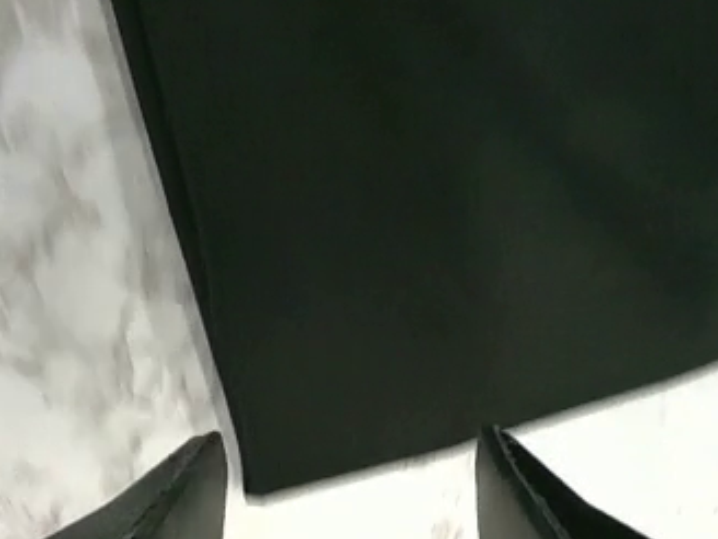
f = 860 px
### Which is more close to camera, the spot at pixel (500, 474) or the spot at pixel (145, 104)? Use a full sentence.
Comparing the spot at pixel (500, 474) and the spot at pixel (145, 104), the smaller distance from the camera belongs to the spot at pixel (500, 474).

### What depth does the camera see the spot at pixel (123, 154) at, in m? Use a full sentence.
The spot at pixel (123, 154) sits 0.182 m from the camera.

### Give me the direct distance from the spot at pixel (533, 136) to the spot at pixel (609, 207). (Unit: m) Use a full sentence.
A straight line from the spot at pixel (533, 136) to the spot at pixel (609, 207) would be 0.029 m long.

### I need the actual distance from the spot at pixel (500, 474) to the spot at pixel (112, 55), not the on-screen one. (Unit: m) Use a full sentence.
The real-world distance between the spot at pixel (500, 474) and the spot at pixel (112, 55) is approximately 0.113 m.

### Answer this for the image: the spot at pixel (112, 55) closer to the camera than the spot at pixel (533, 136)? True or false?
True

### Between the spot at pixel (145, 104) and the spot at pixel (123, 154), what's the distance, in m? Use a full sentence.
A straight line from the spot at pixel (145, 104) to the spot at pixel (123, 154) would be 0.011 m long.

